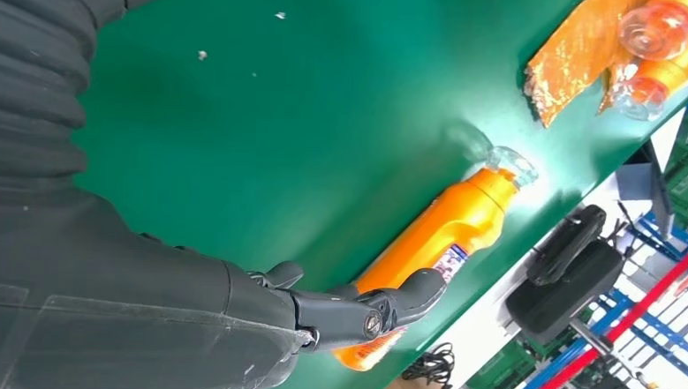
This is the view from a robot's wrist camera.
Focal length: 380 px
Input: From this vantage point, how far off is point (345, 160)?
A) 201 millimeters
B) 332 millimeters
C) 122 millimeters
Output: B
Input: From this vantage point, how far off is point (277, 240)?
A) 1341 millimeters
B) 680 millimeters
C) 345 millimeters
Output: C
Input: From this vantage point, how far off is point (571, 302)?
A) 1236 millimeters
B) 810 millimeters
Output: B
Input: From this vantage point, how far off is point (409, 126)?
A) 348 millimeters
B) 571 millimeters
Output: A
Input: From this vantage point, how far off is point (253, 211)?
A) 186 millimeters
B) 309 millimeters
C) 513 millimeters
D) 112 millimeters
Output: B
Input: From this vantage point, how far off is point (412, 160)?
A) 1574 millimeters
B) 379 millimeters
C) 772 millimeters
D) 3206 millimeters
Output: B
